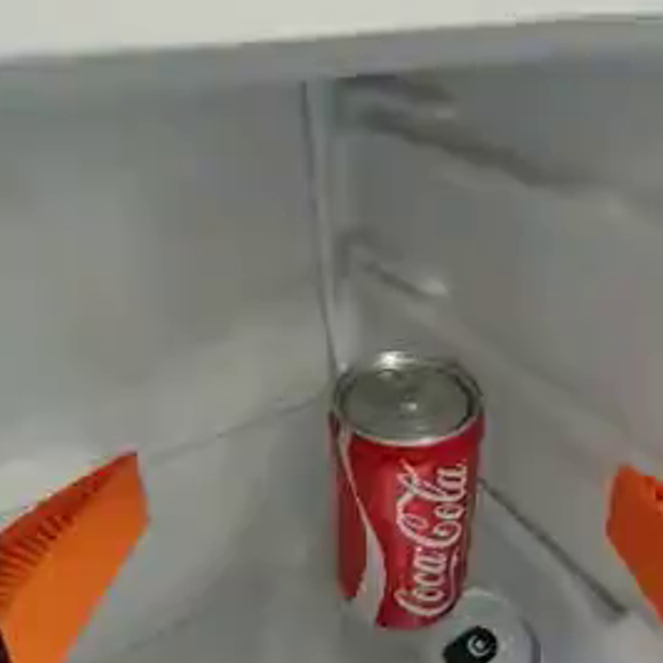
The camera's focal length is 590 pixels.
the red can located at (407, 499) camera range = 20.6 cm.
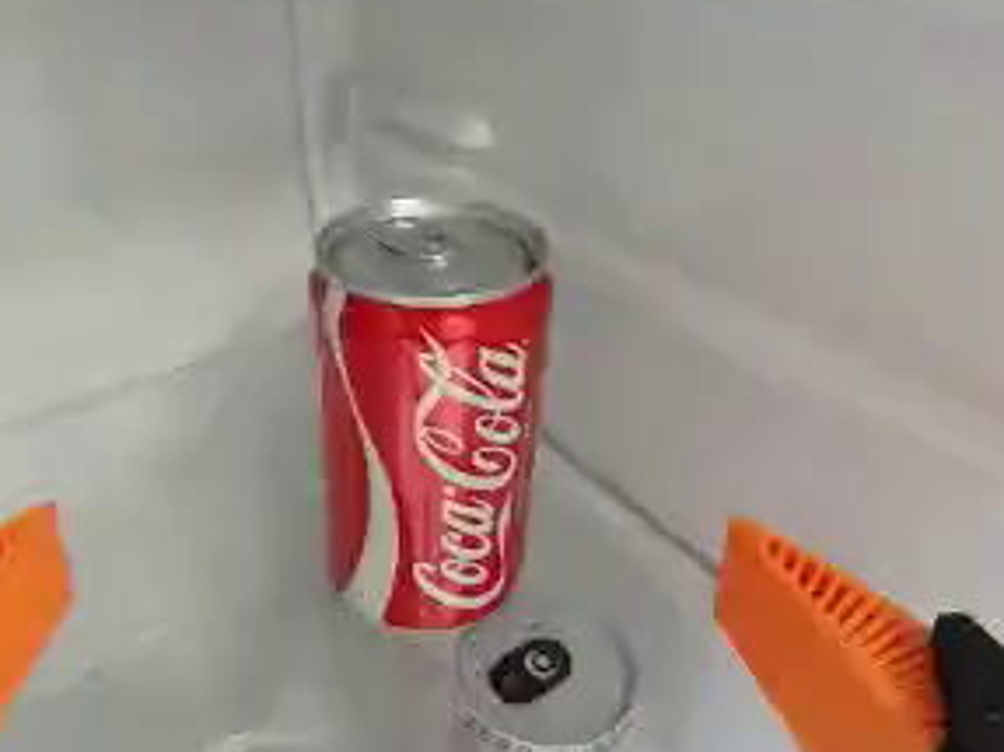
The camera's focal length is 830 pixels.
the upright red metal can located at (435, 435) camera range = 18.8 cm.
